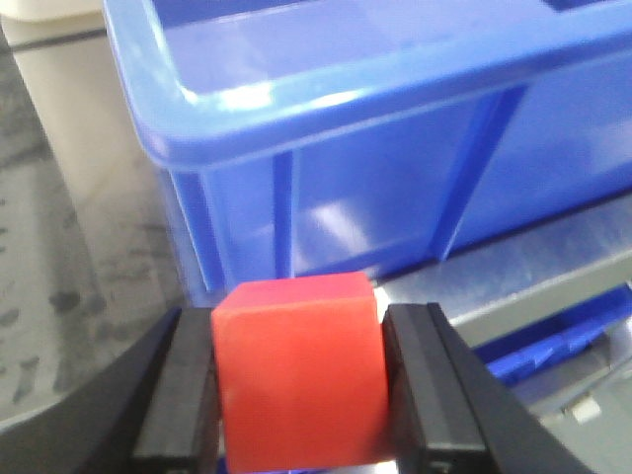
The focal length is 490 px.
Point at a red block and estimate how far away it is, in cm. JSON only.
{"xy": [301, 370], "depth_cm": 9.8}
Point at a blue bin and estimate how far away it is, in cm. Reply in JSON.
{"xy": [328, 135], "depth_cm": 16.4}
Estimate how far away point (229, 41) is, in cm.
44.2
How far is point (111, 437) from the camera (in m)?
0.068
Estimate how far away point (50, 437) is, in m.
0.067
